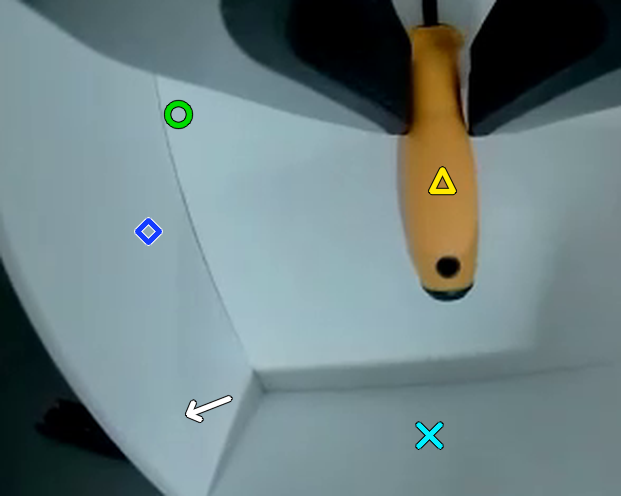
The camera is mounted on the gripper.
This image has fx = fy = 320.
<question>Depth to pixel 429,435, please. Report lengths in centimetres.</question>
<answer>12.0</answer>
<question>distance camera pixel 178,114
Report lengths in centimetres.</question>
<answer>14.7</answer>
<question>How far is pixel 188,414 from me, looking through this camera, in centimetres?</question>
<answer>13.7</answer>
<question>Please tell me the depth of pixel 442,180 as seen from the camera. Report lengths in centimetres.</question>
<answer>9.8</answer>
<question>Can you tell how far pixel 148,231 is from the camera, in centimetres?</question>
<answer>13.6</answer>
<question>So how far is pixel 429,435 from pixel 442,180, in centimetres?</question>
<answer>11.0</answer>
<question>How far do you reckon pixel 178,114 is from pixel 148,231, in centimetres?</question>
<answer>5.2</answer>
